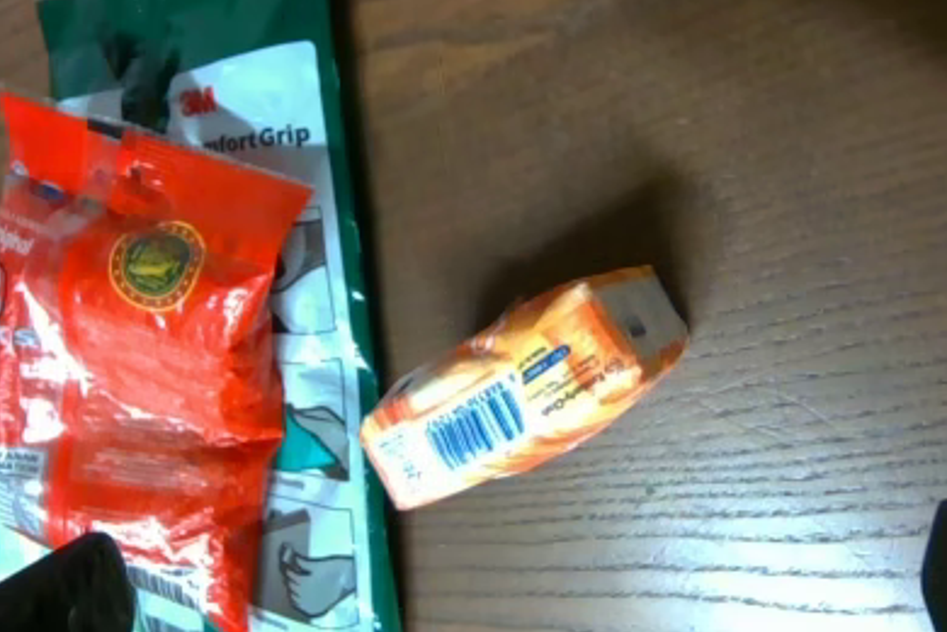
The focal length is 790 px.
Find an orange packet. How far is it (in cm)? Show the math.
Position in the image: (491, 412)
Opposite edges: (383, 480), (667, 298)
Apparent size = sqrt((667 - 383)^2 + (480 - 298)^2) = 337 px
Physical size: about 8.3 cm
Distance from the camera = focal length * physical size / apparent size = 790 * 8.3 / 337 = 19.5 cm
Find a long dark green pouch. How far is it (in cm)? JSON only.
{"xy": [188, 25], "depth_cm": 25.1}
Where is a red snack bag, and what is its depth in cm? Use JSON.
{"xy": [144, 224], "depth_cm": 22.3}
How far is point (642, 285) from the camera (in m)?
0.194
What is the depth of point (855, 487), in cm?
19.7
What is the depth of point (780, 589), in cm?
20.9
